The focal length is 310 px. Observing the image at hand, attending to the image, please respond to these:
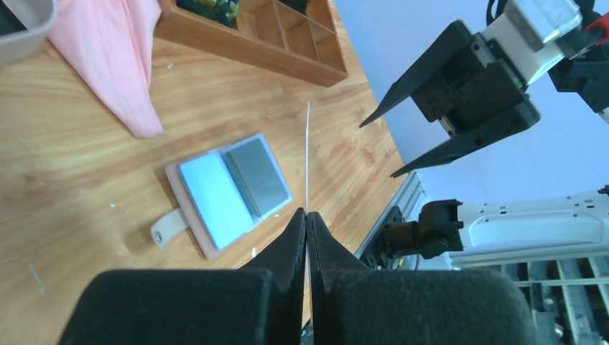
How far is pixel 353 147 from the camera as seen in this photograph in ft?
2.02

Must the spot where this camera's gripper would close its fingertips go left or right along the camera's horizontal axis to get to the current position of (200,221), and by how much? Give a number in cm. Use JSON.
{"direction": "left", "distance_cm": 10.9}

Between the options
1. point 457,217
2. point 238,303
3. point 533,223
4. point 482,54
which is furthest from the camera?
point 457,217

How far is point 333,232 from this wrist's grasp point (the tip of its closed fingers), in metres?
0.36

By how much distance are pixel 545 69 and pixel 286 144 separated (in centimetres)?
31.4

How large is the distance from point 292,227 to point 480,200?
831mm

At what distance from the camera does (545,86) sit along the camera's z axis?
645mm

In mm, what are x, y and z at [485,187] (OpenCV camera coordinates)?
(450, 31, 788)

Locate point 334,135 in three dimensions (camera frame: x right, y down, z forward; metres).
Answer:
(0.045, -0.074, 0.574)

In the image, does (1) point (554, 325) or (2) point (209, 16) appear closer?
(2) point (209, 16)

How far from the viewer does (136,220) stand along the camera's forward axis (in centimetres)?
27.6

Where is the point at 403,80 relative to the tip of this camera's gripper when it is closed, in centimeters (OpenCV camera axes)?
(8.9, -10.8, 14.2)

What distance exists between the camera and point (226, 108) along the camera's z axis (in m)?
0.39

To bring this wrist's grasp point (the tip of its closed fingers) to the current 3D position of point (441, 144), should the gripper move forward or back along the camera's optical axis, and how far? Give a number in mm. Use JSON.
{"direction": "forward", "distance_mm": 140}

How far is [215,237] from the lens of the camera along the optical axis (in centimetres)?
31.6

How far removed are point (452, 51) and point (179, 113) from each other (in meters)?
0.28

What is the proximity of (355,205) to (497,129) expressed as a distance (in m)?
0.33

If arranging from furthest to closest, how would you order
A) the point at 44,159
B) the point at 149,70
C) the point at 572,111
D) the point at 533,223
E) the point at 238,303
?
the point at 572,111, the point at 533,223, the point at 149,70, the point at 44,159, the point at 238,303

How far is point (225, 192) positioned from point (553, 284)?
524.3cm

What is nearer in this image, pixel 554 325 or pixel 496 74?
pixel 496 74

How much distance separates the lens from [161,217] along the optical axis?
0.953 ft

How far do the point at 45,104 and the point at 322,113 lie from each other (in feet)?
1.31

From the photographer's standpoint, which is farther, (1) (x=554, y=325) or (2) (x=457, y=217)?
(1) (x=554, y=325)

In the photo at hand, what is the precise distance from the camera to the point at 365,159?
2.116ft

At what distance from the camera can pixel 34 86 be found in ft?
0.80

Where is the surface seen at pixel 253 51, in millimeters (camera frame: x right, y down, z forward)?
(-76, -167, 415)

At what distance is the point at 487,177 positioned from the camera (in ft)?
2.55
